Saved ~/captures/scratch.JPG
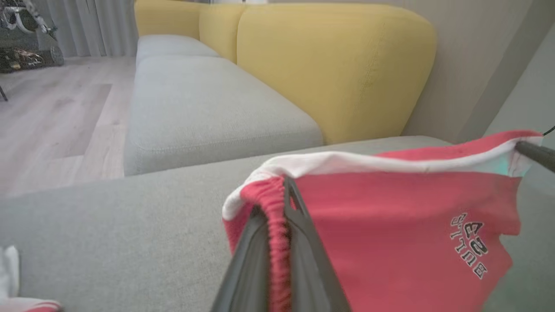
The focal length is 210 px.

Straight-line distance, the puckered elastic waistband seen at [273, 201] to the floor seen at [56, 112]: 189.6 cm.
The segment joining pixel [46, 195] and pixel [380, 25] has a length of 77.9 cm.
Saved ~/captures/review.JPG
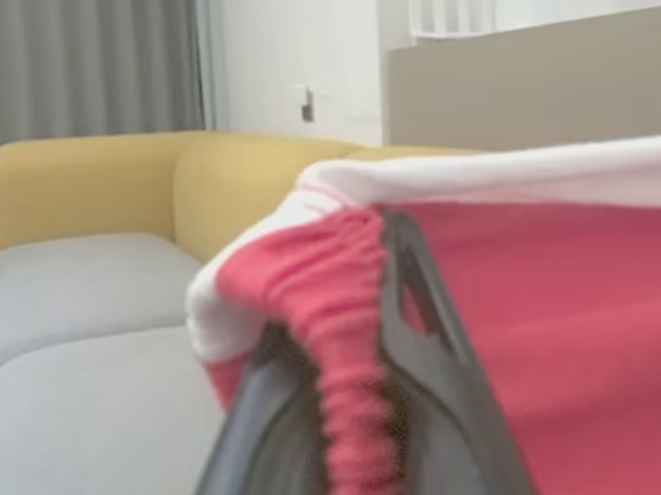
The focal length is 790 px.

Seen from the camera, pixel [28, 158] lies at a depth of 269.2 cm.
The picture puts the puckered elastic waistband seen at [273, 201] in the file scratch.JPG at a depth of 8.0 cm.
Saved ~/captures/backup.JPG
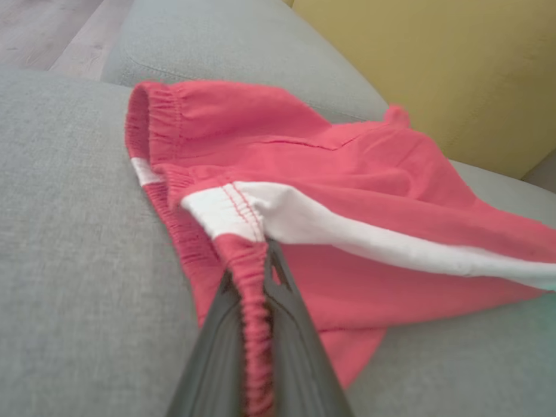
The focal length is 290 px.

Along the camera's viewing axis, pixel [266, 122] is 21.3 cm out.
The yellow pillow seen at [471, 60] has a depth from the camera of 55.8 cm.
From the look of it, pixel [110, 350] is 10.5 cm from the camera.
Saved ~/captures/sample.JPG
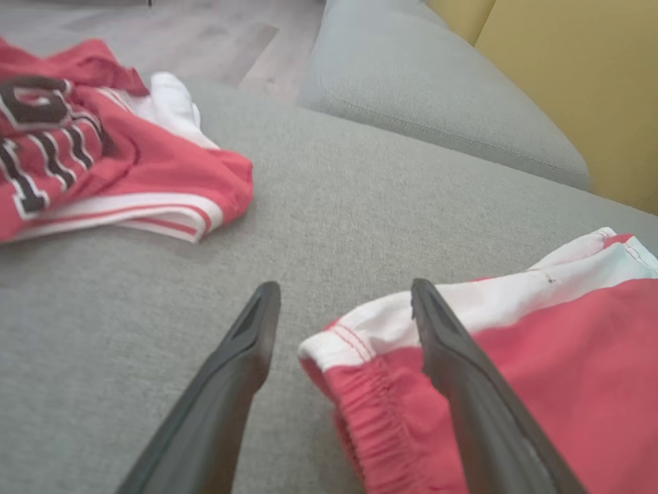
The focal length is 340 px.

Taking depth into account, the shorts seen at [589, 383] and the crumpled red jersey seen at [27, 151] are 28.8 cm apart.
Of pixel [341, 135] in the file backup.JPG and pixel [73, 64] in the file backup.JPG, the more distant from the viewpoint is pixel [73, 64] in the file backup.JPG.
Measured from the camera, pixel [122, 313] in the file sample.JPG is 15.0 cm away.
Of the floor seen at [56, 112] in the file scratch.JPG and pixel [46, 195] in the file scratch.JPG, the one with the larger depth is the floor seen at [56, 112] in the file scratch.JPG.
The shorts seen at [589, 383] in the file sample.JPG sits 14.7 cm from the camera.
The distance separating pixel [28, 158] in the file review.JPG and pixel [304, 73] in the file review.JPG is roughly 102.6 cm.
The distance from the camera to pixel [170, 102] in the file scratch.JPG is 64.1 cm.
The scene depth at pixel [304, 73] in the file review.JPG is 238.8 cm.
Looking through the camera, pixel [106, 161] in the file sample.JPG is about 19.2 cm away.
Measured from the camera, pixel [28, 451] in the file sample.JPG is 11.1 cm away.
